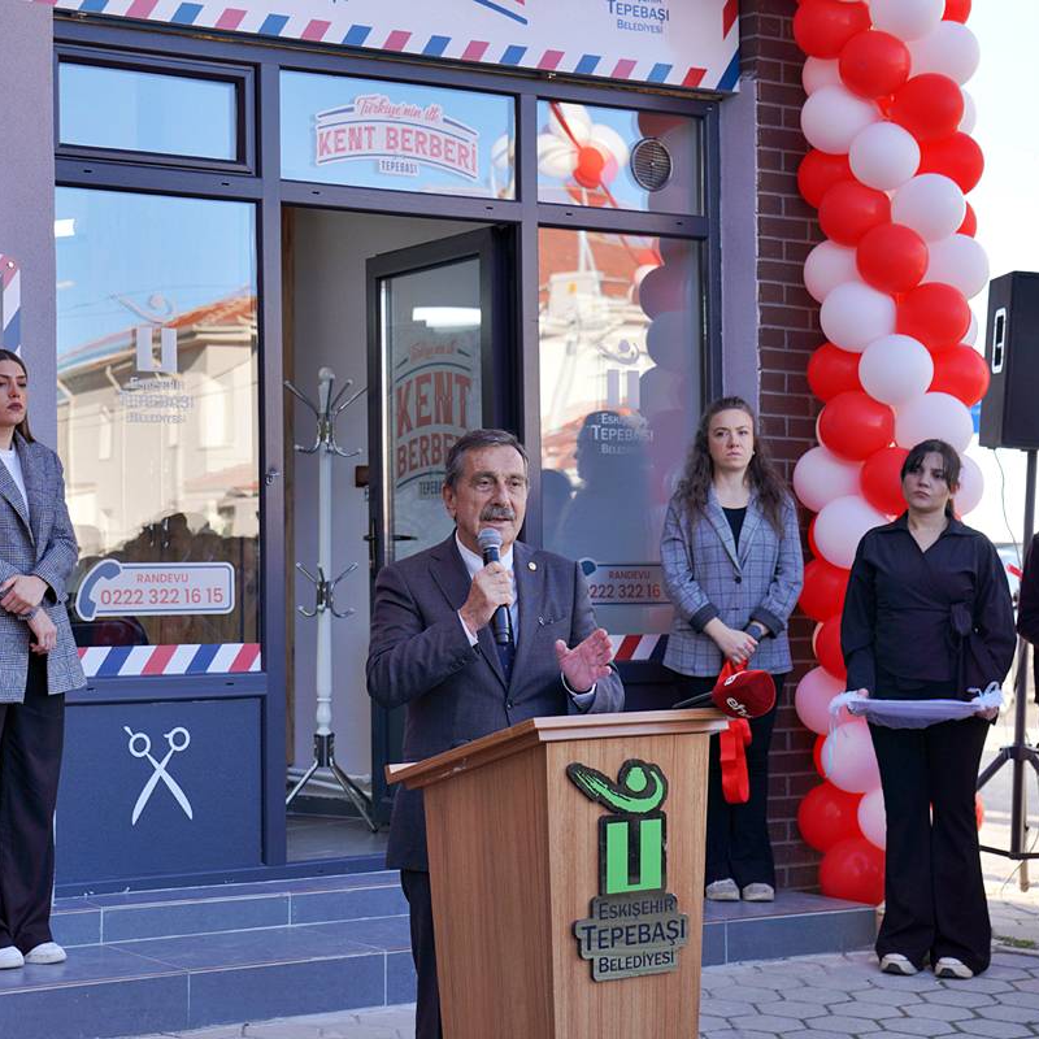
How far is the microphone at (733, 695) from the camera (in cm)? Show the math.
Edges: (673, 708), (780, 684)
True size parallel to the image plane ≈ 23.0 cm
Size in the image = √((780 − 673)² + (708 − 684)²) = 110 px
Focal length ≈ 2030 px
Depth = focal length × true size ÷ size in the image = 2030 × 23.0 ÷ 110 = 424.5 cm
